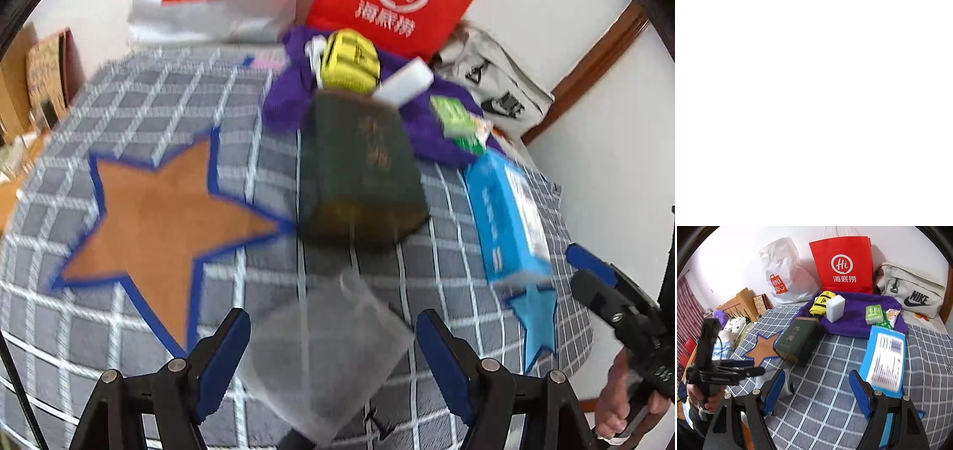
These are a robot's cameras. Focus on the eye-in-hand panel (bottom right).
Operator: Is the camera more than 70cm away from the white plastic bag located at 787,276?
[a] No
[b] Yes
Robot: [a]
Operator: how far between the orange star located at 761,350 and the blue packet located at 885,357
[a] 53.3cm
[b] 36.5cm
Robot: [b]
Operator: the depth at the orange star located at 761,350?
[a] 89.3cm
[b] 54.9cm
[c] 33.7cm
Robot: [c]
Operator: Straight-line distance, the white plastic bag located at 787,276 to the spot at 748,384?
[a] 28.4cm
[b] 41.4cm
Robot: [b]
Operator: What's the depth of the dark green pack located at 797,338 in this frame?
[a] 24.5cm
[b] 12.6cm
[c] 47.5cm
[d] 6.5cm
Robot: [a]
